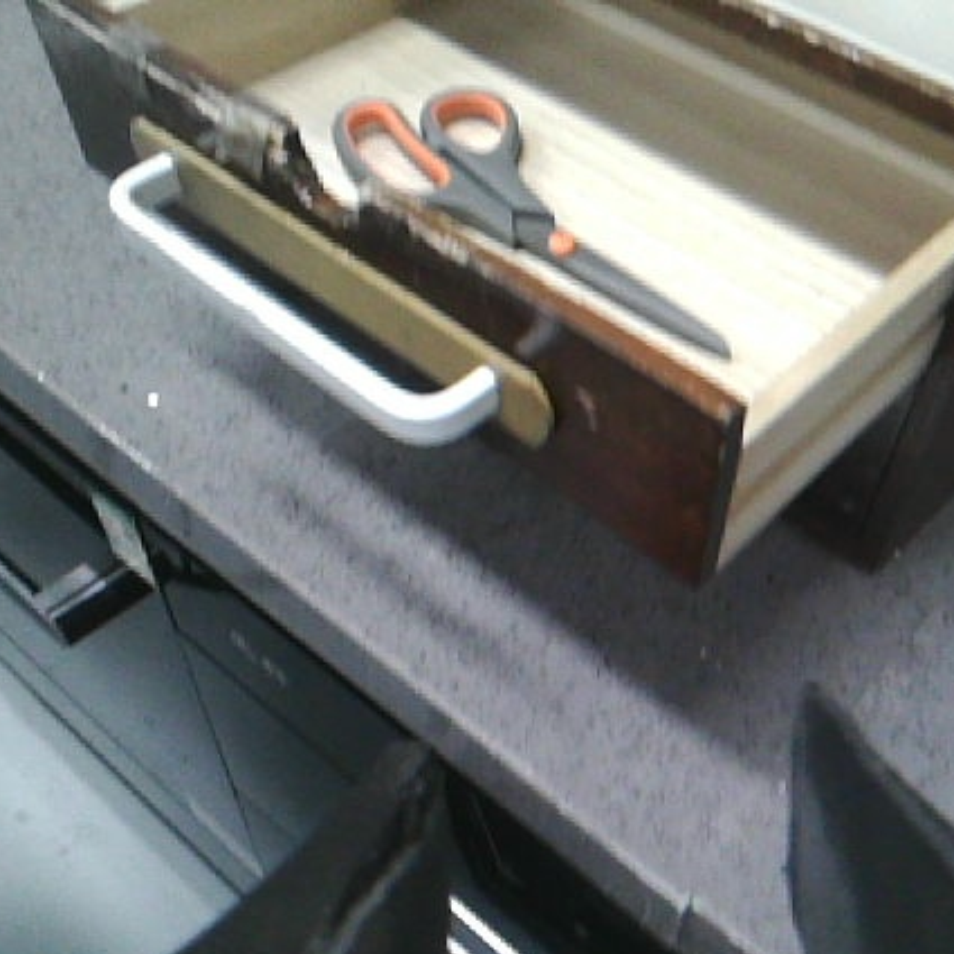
How far off are the gripper fingertips from the pulled-out drawer at <634, 447>?
Answer:
20.3 centimeters
